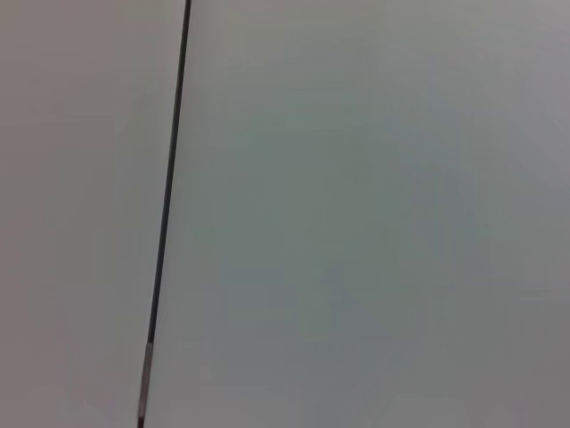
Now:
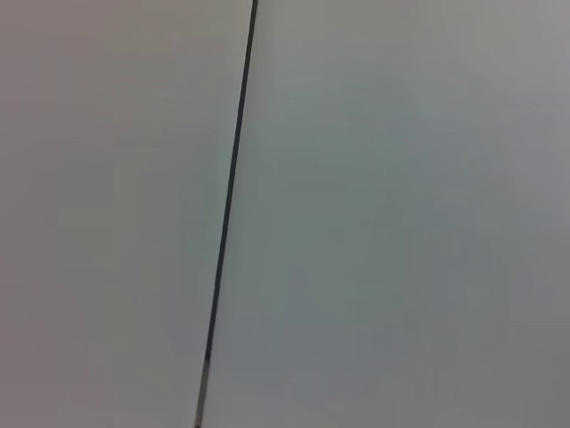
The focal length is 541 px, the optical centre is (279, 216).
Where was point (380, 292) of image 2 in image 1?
[346, 255]
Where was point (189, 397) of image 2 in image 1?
[130, 383]
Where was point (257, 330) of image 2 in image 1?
[207, 303]
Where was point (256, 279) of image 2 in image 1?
[204, 246]
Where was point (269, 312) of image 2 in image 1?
[220, 283]
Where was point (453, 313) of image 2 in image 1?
[428, 276]
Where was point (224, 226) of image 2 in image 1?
[166, 185]
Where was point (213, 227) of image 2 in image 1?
[152, 187]
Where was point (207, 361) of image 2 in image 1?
[150, 341]
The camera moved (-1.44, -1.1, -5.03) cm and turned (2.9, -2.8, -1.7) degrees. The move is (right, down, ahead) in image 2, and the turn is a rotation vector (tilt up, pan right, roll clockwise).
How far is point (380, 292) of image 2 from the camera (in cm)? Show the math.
Match in image 1: (346, 255)
Lens distortion: small
With the camera's turn undone = (346, 255) rotated by (-2.9, 2.8, 1.7) degrees = (372, 285)
Parallax in x = 372 - 380 = -8 px, too small to triangulate
Depth ≈ 38.3 cm
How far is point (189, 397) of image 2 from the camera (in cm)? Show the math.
Match in image 1: (130, 383)
Lens distortion: small
With the camera's turn undone = (130, 383) rotated by (-2.9, 2.8, 1.7) degrees = (151, 407)
Parallax in x = 151 - 189 = -38 px
Pixels from centre = 151 - 279 = -128 px
Depth = (focal length * move right - pixels from centre * move ahead) / parallax = (541 * (-1.44) - (-128) * (-5.03)) / (-38) = (-779.04 - 643.84) / (-38) = -1422.88 / (-38) = 37.4 cm
